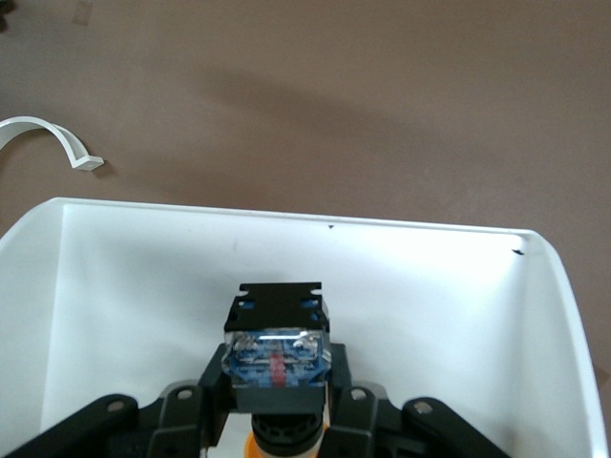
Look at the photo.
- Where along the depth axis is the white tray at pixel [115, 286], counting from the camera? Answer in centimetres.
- 18.0 centimetres
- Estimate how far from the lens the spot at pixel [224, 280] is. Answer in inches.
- 7.2 inches
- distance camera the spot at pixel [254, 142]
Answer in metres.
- 0.413 metres
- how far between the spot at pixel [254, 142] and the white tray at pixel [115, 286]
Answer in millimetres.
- 267 millimetres
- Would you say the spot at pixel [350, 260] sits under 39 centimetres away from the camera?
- yes
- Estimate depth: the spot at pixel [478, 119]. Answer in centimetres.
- 37.7 centimetres
